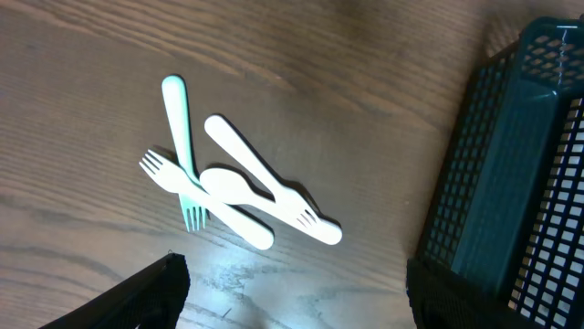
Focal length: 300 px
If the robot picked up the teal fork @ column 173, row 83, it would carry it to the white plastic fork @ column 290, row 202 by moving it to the right in the frame.
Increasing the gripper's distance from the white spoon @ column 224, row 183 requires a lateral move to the right.
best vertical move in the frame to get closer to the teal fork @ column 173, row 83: up
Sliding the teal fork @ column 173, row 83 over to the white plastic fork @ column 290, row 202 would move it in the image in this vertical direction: down.
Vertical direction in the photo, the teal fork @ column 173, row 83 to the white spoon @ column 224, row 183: down.
